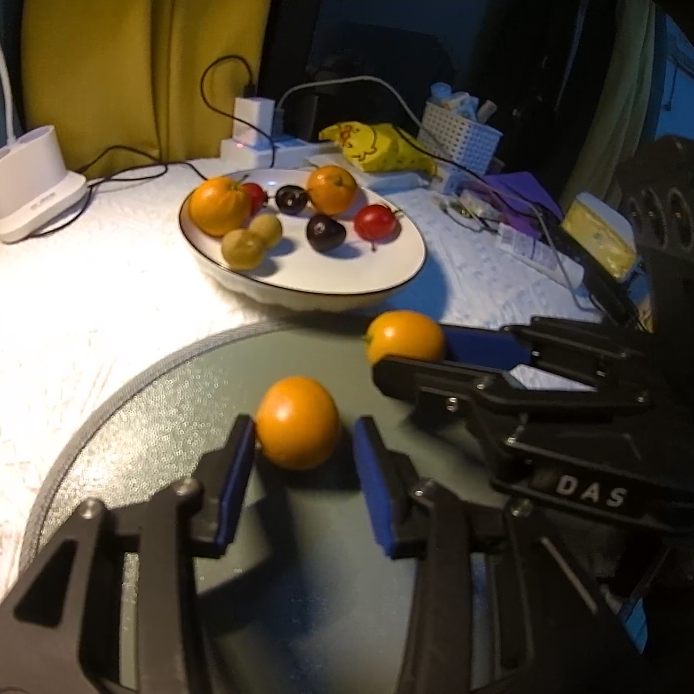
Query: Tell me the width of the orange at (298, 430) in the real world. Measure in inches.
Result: about 1.2 in
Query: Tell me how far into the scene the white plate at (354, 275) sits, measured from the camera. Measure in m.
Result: about 0.220 m
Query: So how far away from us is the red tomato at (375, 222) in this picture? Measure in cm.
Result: about 23.9 cm
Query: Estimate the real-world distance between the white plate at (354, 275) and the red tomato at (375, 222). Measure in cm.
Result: about 5.6 cm
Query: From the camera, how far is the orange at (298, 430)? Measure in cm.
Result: about 11.1 cm
